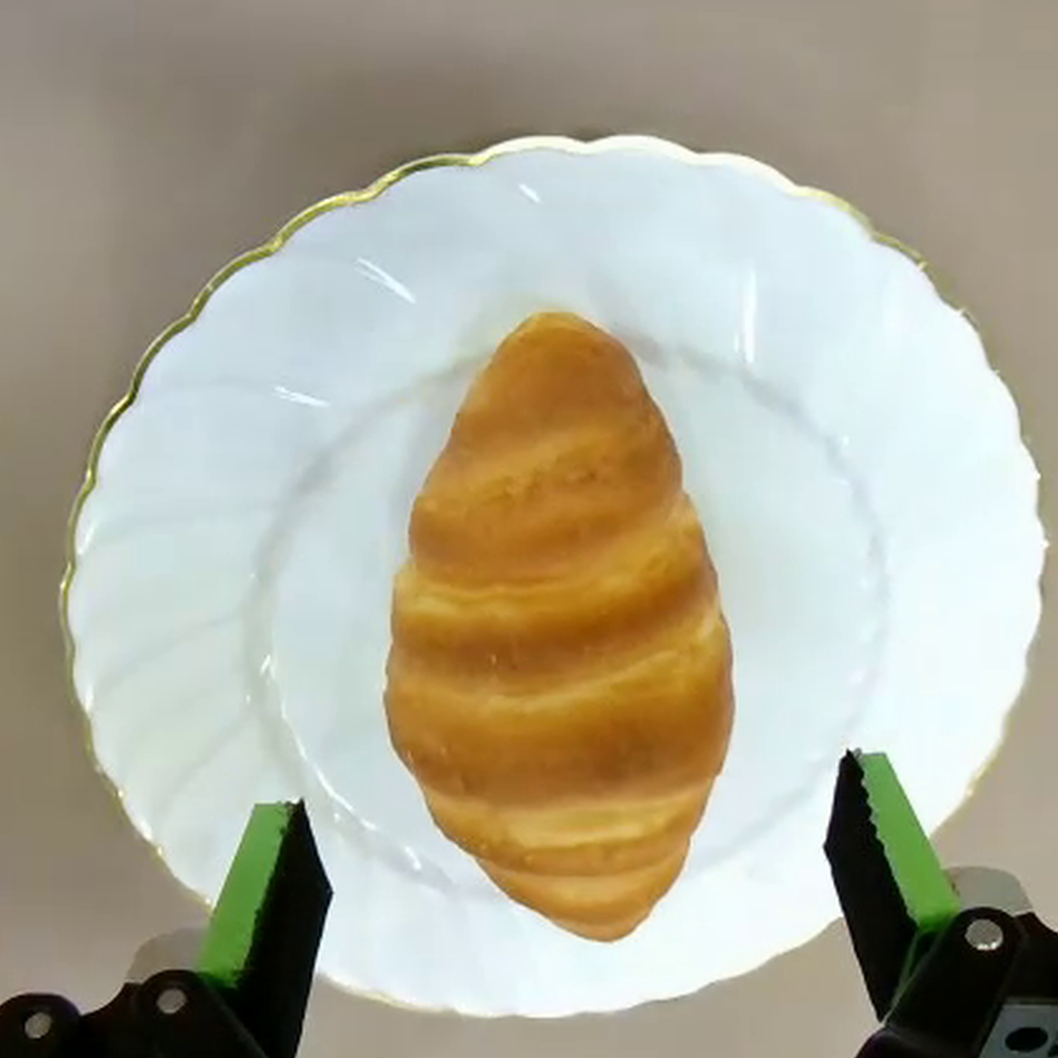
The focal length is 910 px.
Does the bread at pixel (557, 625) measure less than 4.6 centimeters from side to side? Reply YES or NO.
NO

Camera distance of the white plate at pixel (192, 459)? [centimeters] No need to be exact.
17 centimeters

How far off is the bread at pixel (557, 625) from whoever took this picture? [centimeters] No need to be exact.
16 centimeters

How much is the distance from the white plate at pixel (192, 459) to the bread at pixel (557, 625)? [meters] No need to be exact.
0.08 meters

